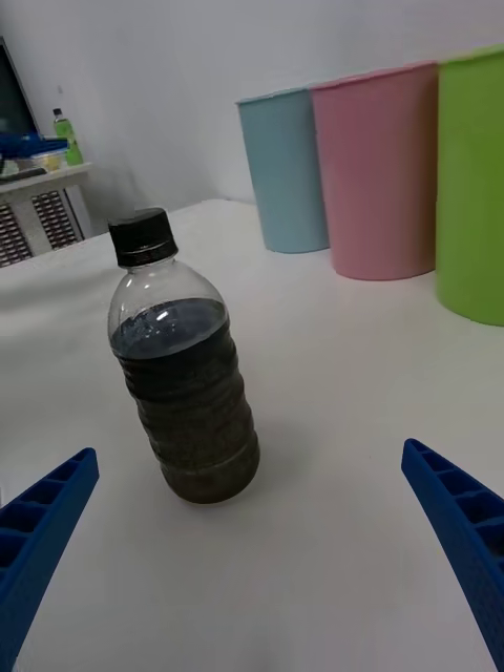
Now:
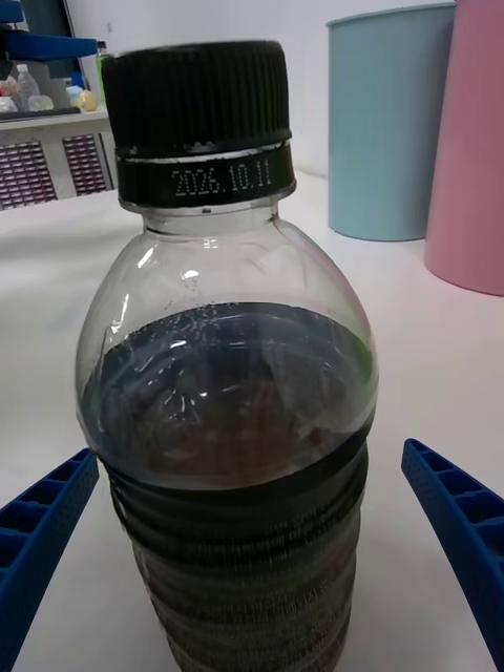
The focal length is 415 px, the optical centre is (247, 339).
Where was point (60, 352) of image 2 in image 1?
[74, 366]
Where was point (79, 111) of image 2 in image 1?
[44, 172]
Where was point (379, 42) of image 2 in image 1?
[272, 115]
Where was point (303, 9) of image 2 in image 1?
[224, 78]
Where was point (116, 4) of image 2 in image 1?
[64, 74]
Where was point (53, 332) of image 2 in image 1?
[65, 354]
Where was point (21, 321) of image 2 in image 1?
[39, 351]
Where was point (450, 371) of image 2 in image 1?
[341, 334]
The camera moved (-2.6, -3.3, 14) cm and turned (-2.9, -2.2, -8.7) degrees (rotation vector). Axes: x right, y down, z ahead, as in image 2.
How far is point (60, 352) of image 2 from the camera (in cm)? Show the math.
Same point in image 1: (74, 366)
Lens distortion: small
Corrected for the turn = (74, 366) rotated by (2.9, 2.2, 8.7) degrees = (92, 320)
Parallax in x = 92 - 60 = 32 px
Pixels from centre = 92 - 247 = -155 px
Depth = (focal length * move right - pixels from centre * move ahead) / parallax = (415 * (-2.6) - (-155) * 14) / 32 = (-1079 - (-2170)) / 32 = 1091 / 32 = 34.1 cm
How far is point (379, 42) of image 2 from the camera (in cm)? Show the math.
Same point in image 1: (272, 115)
Lens distortion: too large to triangulate
Estimated depth ≈ 38.8 cm
